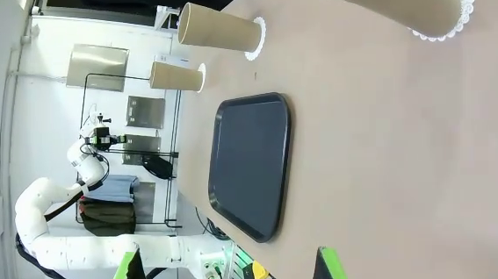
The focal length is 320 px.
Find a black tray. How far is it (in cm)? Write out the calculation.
Location: (251, 132)
Opposite edges: (242, 229), (255, 96)
Apparent size = sqrt((255 - 242)**2 + (229 - 96)**2) = 134 px
Real size ~ 26.2 cm
Distance from the camera = focal length * real size / apparent size = 320 * 26.2 / 134 = 62.6 cm
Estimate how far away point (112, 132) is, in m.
4.099
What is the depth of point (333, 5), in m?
0.402
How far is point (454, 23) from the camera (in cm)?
22.3
